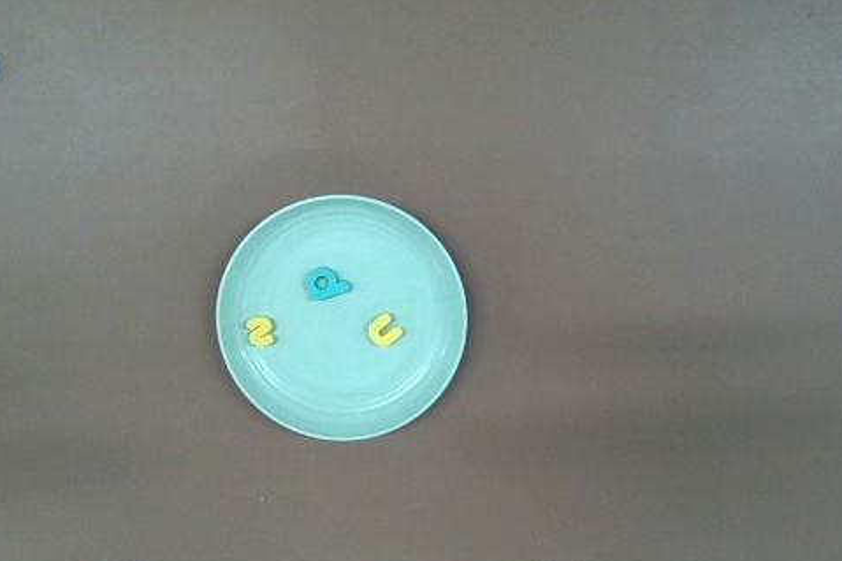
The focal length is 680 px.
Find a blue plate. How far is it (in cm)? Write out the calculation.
Pixel: (340, 370)
Edges: (217, 318), (466, 318)
Size in pixels = 466 - 217 = 249 px
True size ≈ 19.9 cm
Distance = focal length × true size / size in pixels = 680 × 19.9 / 249 = 54.3 cm
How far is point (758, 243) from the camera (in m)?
0.550
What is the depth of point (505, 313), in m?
0.564
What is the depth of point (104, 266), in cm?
55.8
